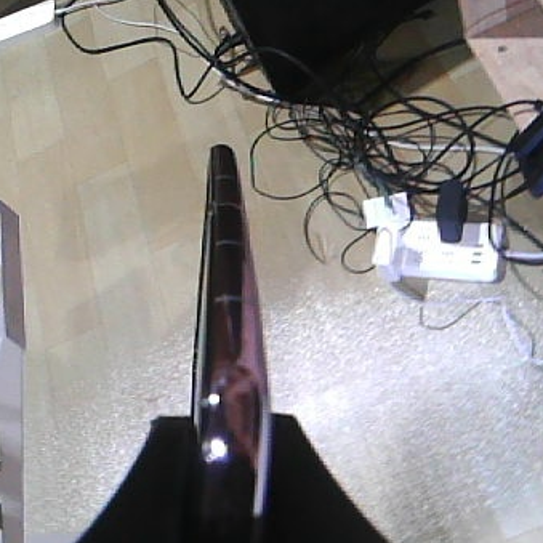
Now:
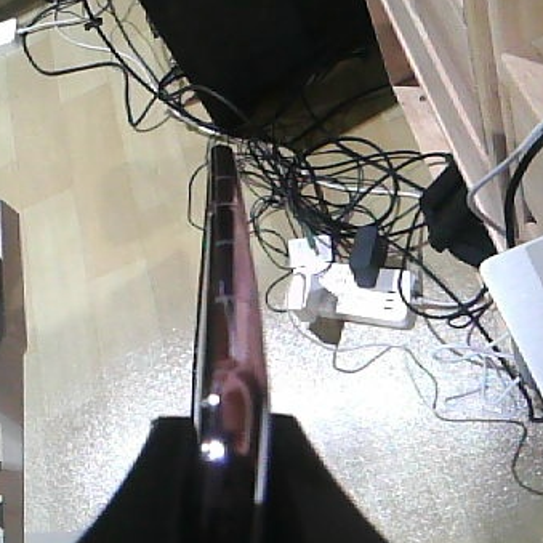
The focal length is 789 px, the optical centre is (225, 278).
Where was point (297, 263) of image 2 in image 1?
[373, 223]
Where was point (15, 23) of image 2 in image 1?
[52, 4]
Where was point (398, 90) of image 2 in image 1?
[474, 43]
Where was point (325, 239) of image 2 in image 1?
[402, 198]
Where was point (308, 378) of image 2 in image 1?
[392, 338]
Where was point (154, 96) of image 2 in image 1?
[207, 68]
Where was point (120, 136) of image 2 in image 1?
[173, 110]
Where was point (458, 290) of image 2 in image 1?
out of view
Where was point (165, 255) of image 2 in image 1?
hidden
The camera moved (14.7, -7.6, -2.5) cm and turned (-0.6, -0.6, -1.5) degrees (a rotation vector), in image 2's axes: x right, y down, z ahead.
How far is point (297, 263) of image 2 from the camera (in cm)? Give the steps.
Match in image 1: (373, 223)
Lens distortion: small
Without the rotation = (373, 223) rotated by (0.6, 0.6, 1.5) degrees = (383, 219)
Parallax in x = 383 − 297 = 86 px
Pixels from centre = 383 − 225 = 158 px
Depth = (focal length × move right − pixels from centre × move ahead) / parallax = (789 × 14.7 − 158 × (-2.5)) / 86 = (11598.3 − (-395)) / 86 = 11993.3 / 86 = 139.5 cm
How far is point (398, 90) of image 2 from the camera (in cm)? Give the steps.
Match in image 1: (474, 43)
Lens distortion: small
Without the rotation = (474, 43) rotated by (0.6, 0.6, 1.5) degrees = (490, 40)
Parallax in x = 490 − 398 = 92 px
Pixels from centre = 490 − 225 = 265 px
Depth = (focal length × move right − pixels from centre × move ahead) / parallax = (789 × 14.7 − 265 × (-2.5)) / 92 = (11598.3 − (-662.5)) / 92 = 12260.8 / 92 = 133.3 cm
